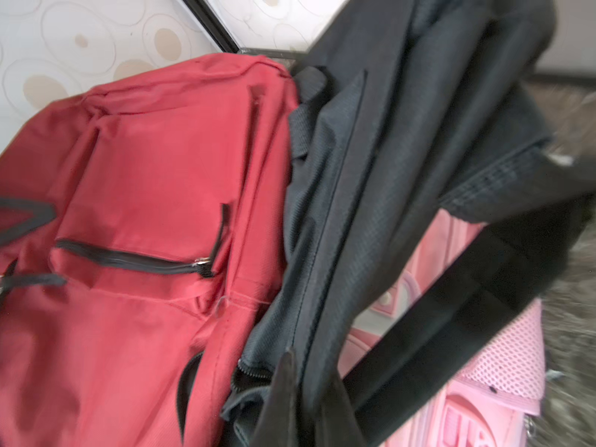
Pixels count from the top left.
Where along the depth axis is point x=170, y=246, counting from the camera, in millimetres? Point x=170, y=246 sits 242mm from the camera.
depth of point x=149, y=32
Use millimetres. From the lens, point x=149, y=32 is about 546mm away.
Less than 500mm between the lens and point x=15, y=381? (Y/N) Y
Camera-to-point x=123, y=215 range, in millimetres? Seen from the camera, point x=123, y=215 lies at a depth of 272mm.
